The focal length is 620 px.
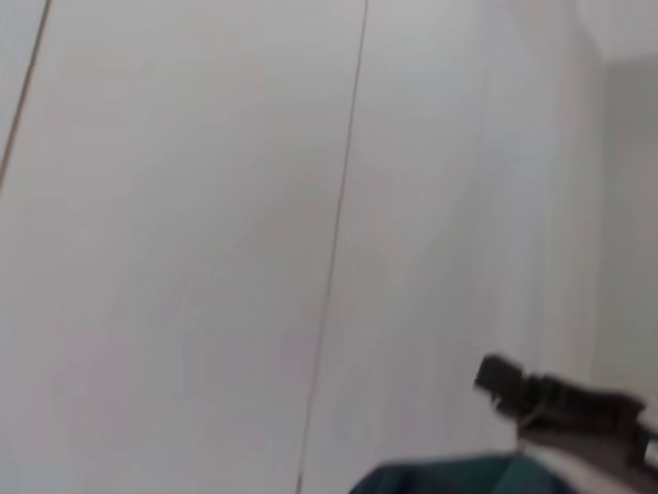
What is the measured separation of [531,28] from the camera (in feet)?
4.165

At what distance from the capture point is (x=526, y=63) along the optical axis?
1250 mm

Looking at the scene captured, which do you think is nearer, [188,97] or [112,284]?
[112,284]

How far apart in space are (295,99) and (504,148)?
1.926 feet

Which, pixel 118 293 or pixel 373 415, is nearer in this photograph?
pixel 118 293

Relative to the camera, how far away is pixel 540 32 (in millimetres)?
1314

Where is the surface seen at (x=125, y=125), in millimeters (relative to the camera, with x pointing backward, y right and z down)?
(-520, -162, -103)

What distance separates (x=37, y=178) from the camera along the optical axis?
1.512 ft

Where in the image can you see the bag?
[452, 479]

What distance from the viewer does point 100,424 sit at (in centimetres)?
49.4

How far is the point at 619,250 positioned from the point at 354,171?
45.62 inches

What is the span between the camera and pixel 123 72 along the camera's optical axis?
1.710 ft

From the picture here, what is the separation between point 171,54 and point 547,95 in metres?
1.006

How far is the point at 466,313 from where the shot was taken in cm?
100.7

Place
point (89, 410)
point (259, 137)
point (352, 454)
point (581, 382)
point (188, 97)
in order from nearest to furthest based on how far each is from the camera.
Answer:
point (89, 410) < point (188, 97) < point (259, 137) < point (352, 454) < point (581, 382)

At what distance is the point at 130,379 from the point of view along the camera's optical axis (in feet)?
1.694

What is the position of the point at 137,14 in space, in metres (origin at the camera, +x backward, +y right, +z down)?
(-0.533, -0.156, -0.198)
